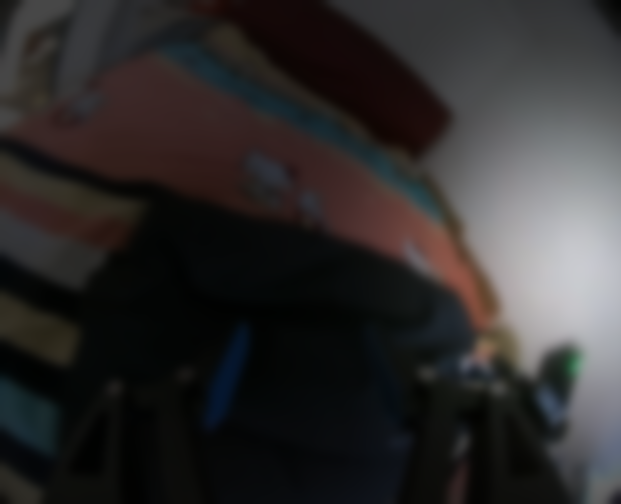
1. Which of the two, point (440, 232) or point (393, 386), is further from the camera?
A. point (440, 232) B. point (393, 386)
A.
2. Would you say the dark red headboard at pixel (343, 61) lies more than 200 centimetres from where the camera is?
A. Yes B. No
B.
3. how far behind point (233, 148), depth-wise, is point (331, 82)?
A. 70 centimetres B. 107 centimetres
A.
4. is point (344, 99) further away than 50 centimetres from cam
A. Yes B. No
A.
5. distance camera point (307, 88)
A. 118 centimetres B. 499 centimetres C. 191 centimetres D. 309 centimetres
A.
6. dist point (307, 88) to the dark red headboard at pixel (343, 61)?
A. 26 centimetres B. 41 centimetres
A.
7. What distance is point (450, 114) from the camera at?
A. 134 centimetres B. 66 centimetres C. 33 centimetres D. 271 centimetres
A.
